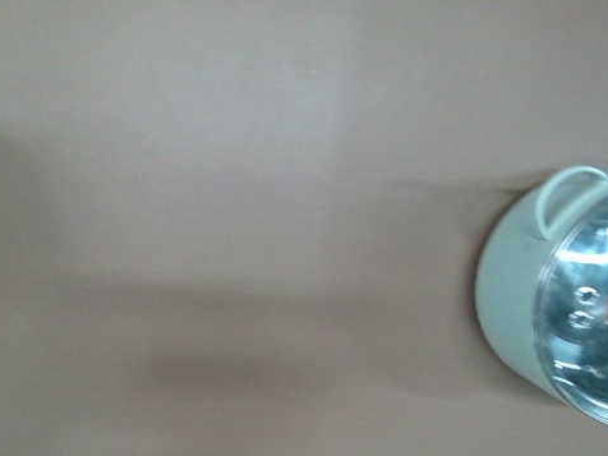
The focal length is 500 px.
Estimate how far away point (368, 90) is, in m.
0.52
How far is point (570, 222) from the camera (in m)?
0.42
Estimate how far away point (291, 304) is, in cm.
57.4
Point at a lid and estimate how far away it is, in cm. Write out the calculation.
Location: (589, 294)
Edge pixels: (588, 212), (588, 414)
Span in the image = 414 - 212 = 202 px
Actual span ~ 18.9 cm
Depth = focal length * actual span / span in the image = 500 * 18.9 / 202 = 46.8 cm
